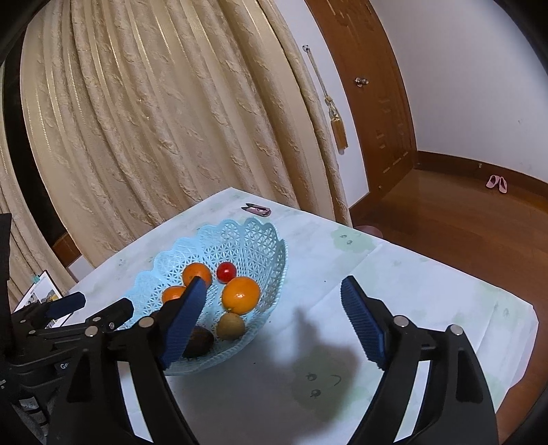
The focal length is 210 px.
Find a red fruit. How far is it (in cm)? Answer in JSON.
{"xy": [227, 269], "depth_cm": 24.7}
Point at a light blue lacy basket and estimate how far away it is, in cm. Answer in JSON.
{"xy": [253, 246], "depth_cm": 25.6}
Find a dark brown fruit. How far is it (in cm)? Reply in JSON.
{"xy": [200, 342], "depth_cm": 16.3}
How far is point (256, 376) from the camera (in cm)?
13.9
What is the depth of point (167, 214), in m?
0.79
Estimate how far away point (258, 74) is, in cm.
73.4
